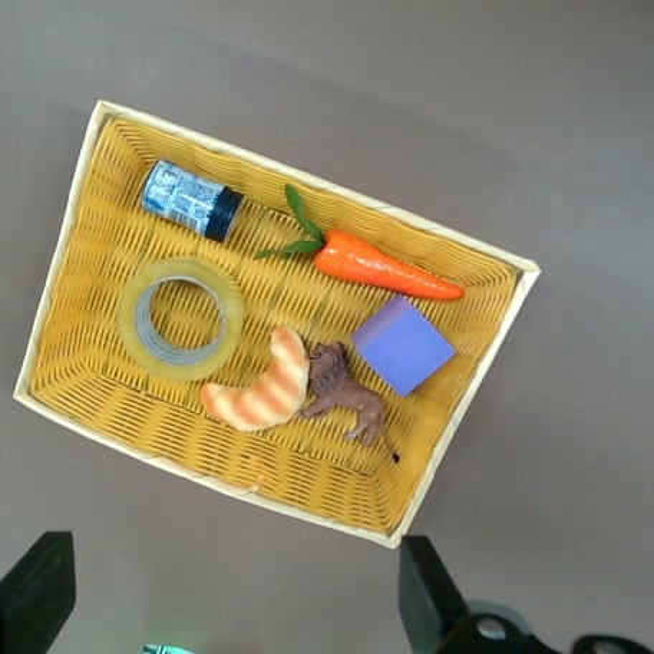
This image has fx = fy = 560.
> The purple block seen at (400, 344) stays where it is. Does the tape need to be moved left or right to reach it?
right
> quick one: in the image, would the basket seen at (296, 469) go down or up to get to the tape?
up
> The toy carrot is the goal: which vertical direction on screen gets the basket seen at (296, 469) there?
up
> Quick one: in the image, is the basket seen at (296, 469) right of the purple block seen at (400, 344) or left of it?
left
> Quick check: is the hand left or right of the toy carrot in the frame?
left
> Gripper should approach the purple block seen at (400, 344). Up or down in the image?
up
